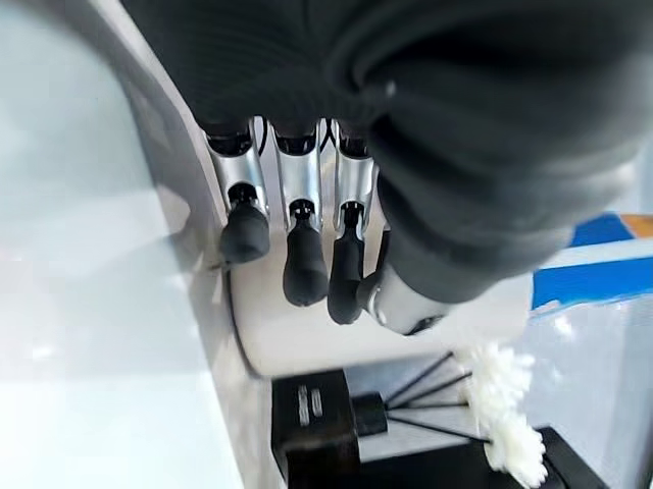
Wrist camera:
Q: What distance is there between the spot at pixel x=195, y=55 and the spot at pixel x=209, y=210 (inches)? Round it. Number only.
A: 4
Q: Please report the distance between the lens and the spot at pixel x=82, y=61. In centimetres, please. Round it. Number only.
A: 9
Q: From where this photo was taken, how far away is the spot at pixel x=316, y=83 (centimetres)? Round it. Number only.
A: 7
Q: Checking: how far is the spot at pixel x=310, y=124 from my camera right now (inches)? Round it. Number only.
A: 5
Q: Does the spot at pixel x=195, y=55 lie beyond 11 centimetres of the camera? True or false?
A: false
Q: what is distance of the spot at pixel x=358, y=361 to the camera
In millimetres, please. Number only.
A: 202
